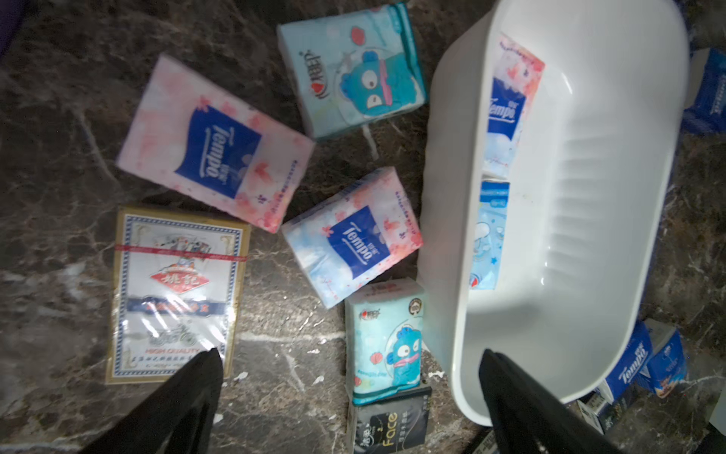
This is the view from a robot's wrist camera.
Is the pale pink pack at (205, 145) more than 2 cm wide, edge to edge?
yes
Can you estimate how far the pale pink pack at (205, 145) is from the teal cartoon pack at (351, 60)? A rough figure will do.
8 cm
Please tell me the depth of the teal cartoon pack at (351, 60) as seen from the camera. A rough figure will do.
13 cm
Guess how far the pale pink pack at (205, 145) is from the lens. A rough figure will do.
12 cm
